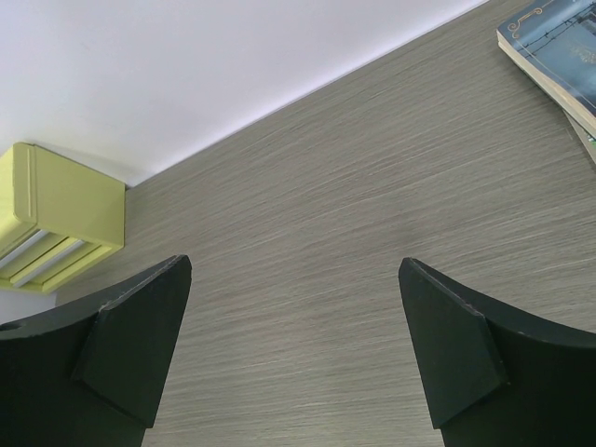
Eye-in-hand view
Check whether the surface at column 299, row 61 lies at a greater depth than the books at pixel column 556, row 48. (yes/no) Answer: Yes
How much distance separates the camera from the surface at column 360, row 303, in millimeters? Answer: 406 mm
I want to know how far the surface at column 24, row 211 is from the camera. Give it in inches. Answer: 22.0 in
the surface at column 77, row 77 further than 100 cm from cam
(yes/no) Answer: No
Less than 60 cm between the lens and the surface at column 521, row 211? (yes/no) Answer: Yes
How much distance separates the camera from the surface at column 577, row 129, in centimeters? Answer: 33.6 cm
